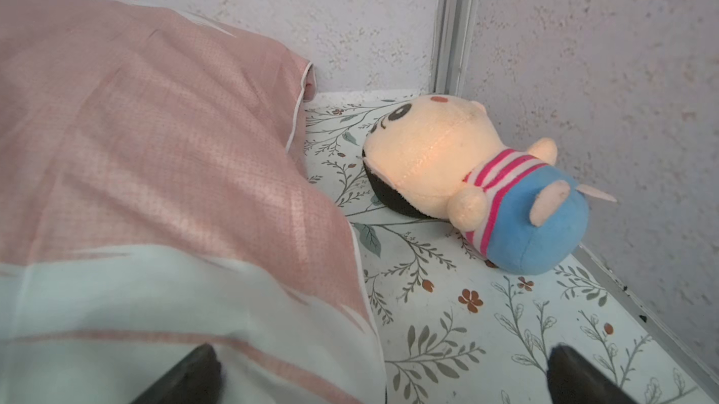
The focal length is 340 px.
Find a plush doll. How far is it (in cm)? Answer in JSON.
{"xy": [441, 166], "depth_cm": 24.2}
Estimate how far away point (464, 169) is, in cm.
24.3
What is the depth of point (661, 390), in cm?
19.6
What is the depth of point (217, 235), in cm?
13.1
